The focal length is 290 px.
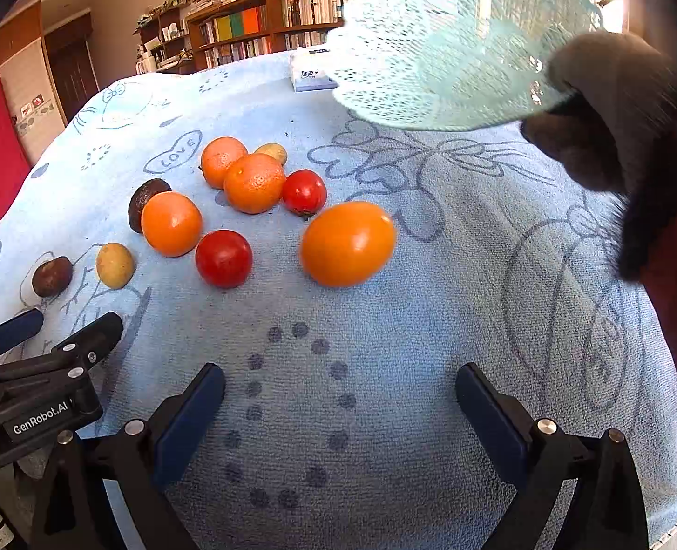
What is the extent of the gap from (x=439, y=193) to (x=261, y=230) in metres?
0.12

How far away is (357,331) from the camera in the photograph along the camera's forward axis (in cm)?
12.0

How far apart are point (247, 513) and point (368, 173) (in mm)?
203

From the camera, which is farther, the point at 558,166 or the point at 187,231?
the point at 558,166

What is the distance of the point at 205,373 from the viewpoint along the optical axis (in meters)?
0.09

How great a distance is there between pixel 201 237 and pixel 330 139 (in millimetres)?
138

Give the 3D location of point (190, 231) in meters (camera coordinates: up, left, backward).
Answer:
(0.025, 0.083, -0.144)

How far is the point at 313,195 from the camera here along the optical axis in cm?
15.6

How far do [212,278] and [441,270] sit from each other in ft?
0.37

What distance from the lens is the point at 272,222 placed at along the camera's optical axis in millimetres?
166

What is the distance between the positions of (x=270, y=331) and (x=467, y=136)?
24.7 centimetres

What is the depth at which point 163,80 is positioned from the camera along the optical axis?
1.295 feet

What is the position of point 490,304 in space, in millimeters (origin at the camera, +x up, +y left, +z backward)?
(-14, -74, -125)

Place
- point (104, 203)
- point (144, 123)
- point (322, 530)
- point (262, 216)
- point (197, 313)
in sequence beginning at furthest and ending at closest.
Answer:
1. point (144, 123)
2. point (104, 203)
3. point (262, 216)
4. point (197, 313)
5. point (322, 530)

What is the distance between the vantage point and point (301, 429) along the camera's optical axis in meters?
0.09

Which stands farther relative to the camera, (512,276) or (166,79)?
(166,79)

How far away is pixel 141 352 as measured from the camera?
0.372ft

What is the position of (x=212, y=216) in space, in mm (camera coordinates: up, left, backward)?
(39, 83, -173)

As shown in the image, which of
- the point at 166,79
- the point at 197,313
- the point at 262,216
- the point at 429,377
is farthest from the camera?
the point at 166,79

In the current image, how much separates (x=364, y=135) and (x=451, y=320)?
18.0 centimetres

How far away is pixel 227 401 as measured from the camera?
0.328 ft

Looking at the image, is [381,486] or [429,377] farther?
[429,377]

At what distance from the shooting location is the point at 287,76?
0.37 meters
